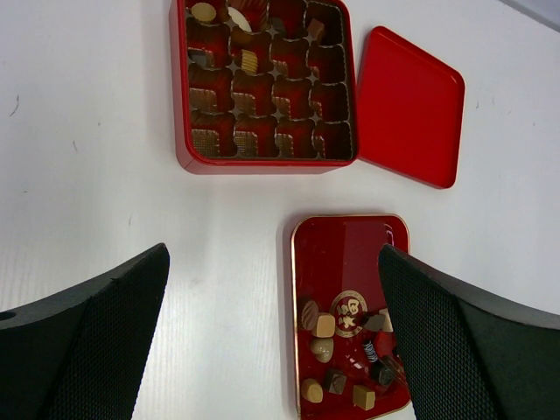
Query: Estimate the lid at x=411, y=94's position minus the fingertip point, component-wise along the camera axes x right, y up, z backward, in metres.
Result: [0.186, 0.183, -0.329]
